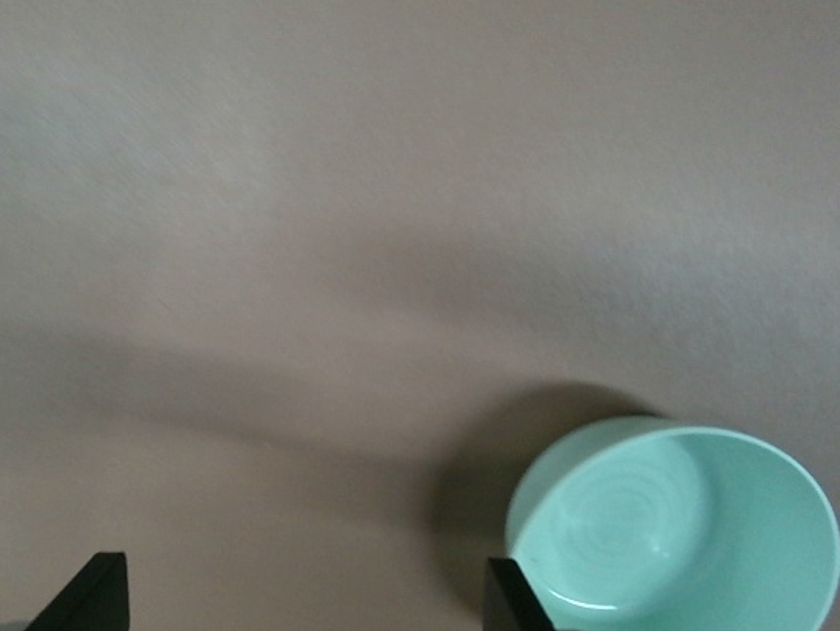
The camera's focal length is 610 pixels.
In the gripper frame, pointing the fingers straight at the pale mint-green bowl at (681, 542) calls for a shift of 6 inches to the right and 1 inch down.
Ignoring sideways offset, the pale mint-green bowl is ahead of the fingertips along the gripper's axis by 4 inches.
